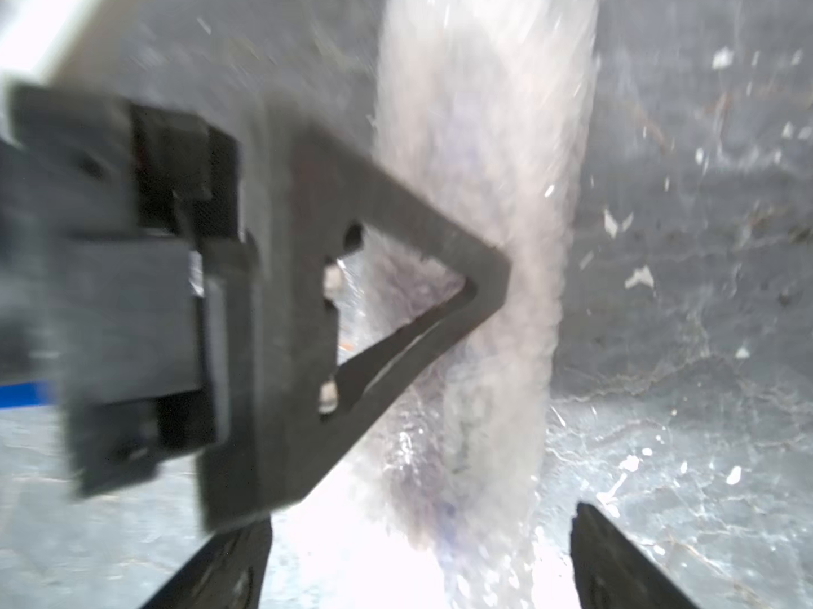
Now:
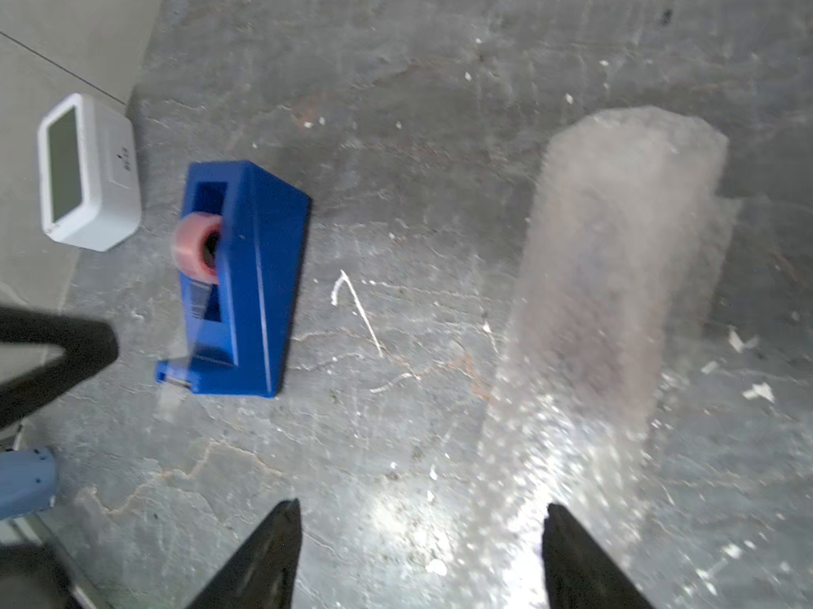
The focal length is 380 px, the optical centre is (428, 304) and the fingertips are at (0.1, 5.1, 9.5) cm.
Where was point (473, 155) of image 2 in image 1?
[299, 52]
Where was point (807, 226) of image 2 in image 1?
[669, 80]
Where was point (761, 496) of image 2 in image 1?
[653, 395]
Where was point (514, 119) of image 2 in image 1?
out of view
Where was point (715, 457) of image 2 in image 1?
[603, 362]
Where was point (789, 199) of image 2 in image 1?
[648, 52]
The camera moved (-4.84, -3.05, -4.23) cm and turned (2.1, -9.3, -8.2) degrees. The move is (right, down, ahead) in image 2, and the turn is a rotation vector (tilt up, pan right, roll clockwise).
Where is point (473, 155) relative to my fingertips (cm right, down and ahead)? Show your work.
Same point in image 1: (299, 52)
Lens distortion: small
Corrected for the turn = (299, 52) rotated by (-2.1, 9.3, 8.2) degrees = (400, 69)
Disparity in y = 69 - 155 = -86 px
Pixels from centre = 69 - 304 = -235 px
Depth = (focal length * move down - pixels from centre * move ahead) / disparity = (380 * (-3.05) - (-235) * (-4.23)) / (-86) = (-1159 - 994.05) / (-86) = -2153.05 / (-86) = 25.0 cm
Right of the camera ~ 3.0 cm
Down from the camera ~ -9.2 cm
From the fingertips = (right, down, depth) - fingertips = (3.0, -9.2, 25.0) - (0.1, 5.1, 9.5) = (2.9, -14.3, 15.5) cm
Between the fingers? no
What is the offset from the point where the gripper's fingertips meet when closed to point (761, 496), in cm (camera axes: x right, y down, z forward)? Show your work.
Same point in image 1: (653, 395)
Lens distortion: small, but non-square pixels can throw off triangulation
Depth by eye ~ 18.2 cm
Right of the camera ~ 16.1 cm
Down from the camera ~ 8.6 cm
From the fingertips = (right, down, depth) - fingertips = (16.1, 8.6, 18.2) - (0.1, 5.1, 9.5) = (16.0, 3.5, 8.7) cm
Between the fingers? no
